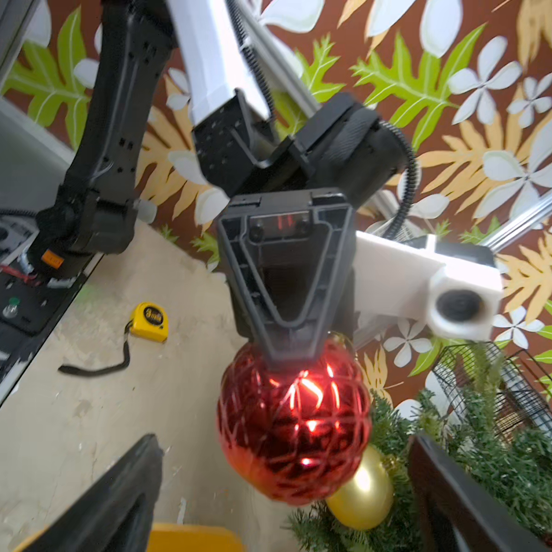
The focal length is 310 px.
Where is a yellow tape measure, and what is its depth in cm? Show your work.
Location: (150, 319)
Endpoints: (132, 316), (168, 325)
Size in the image = sqrt((168 - 132)^2 + (325 - 316)^2) = 37 px
Actual size: about 5.5 cm
Distance from the camera = focal length * actual size / size in the image = 310 * 5.5 / 37 = 46.1 cm
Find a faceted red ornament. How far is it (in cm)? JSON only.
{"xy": [294, 426], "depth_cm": 8.9}
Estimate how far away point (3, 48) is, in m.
0.50
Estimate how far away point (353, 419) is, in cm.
9.6
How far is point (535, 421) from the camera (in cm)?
57.5
